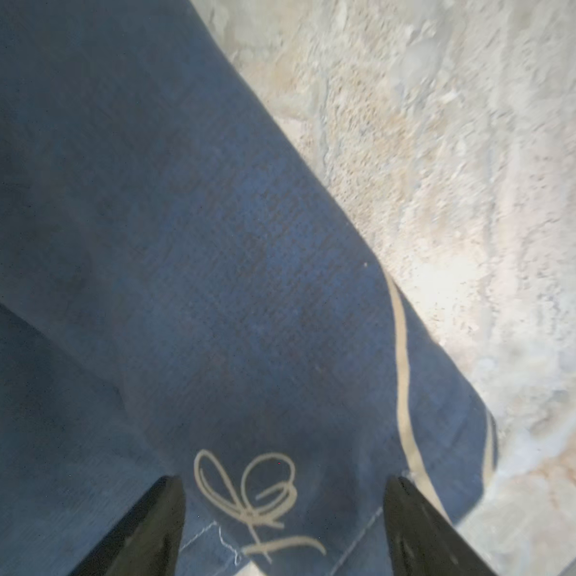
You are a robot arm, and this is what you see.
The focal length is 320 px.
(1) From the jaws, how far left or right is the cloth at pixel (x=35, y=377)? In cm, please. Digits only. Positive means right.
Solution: -10
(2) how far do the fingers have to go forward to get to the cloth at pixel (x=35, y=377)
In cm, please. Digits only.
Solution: 4
